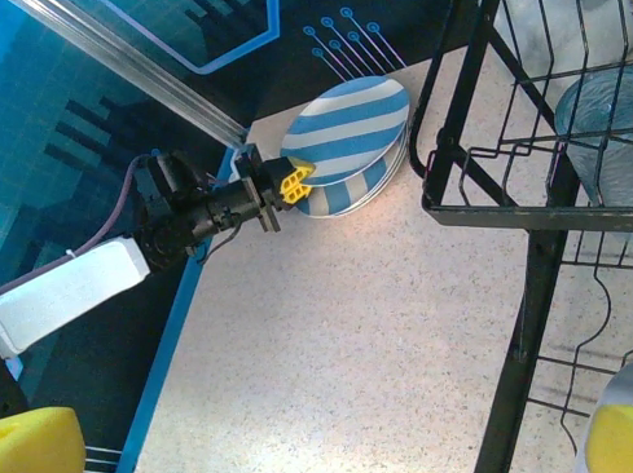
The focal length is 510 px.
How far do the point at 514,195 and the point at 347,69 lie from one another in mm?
380

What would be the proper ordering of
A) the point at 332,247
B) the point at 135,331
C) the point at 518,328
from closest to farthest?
the point at 518,328 → the point at 332,247 → the point at 135,331

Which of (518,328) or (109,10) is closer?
(518,328)

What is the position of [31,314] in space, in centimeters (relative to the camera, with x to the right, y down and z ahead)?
(-28.2, 7.8, 50.2)

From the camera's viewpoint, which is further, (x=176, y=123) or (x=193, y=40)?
(x=176, y=123)

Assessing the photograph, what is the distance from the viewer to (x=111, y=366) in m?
0.87

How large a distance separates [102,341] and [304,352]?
0.40 m

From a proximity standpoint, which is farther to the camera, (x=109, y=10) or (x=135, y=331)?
(x=135, y=331)

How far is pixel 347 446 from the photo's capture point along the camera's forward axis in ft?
1.82

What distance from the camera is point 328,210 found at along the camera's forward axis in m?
0.70

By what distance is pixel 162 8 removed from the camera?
2.600ft

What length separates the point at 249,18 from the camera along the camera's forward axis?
764 mm

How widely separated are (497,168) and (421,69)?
0.793ft

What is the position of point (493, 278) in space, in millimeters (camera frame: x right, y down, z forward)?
(184, 44, 521)

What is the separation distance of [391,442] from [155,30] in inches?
28.74

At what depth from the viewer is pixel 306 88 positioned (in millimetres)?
880

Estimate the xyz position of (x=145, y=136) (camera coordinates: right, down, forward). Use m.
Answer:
(-0.315, -0.185, 0.942)

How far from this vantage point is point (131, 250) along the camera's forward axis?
0.58 meters

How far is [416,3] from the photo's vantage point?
657 mm

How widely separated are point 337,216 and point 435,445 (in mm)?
324

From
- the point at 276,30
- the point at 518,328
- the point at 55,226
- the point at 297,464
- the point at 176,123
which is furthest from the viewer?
the point at 176,123

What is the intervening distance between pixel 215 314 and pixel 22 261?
30.6 centimetres

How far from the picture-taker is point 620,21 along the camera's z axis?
0.47 metres
